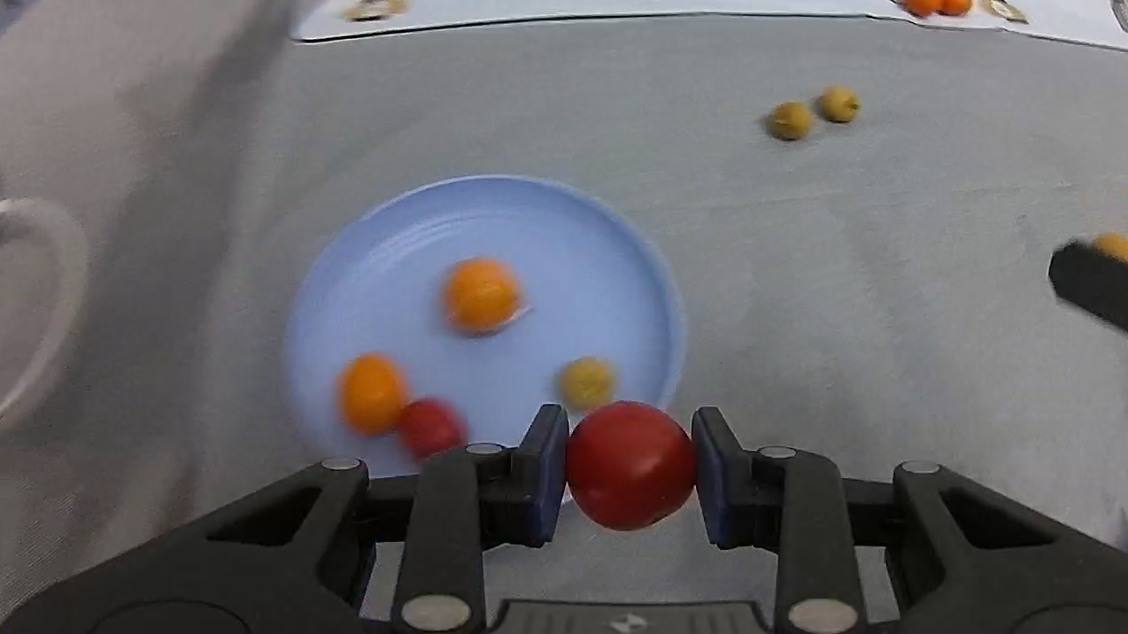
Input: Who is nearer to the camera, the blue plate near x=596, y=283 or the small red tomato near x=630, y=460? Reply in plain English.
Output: Of the blue plate near x=596, y=283 and the small red tomato near x=630, y=460, the lower depth value goes to the small red tomato.
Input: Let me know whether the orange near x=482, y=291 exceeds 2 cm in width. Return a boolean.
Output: True
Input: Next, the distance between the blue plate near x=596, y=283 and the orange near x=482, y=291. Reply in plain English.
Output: The segment joining the blue plate near x=596, y=283 and the orange near x=482, y=291 has a length of 6.4 cm.
